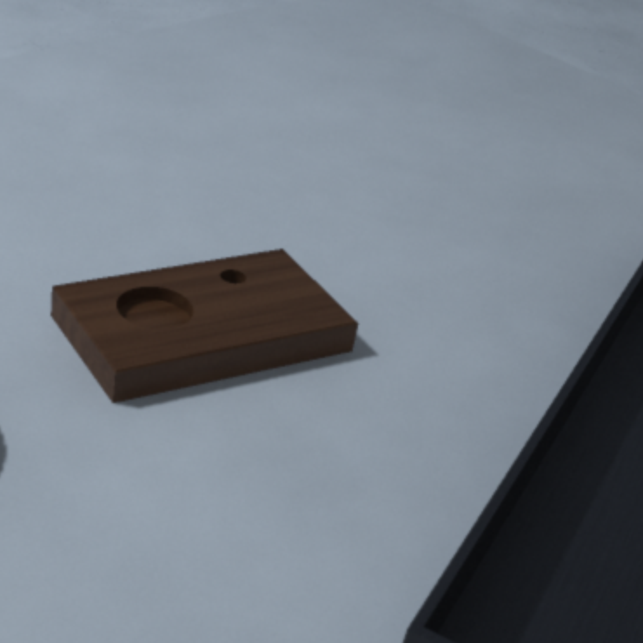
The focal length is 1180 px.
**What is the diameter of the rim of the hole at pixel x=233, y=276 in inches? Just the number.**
0.3

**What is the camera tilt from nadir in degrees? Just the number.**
58

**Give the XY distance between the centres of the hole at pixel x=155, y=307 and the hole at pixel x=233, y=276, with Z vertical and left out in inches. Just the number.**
1.1

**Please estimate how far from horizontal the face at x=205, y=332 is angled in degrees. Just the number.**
0

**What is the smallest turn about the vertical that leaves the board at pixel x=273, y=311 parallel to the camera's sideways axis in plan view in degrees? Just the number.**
32

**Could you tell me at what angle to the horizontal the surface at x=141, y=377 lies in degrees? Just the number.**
90

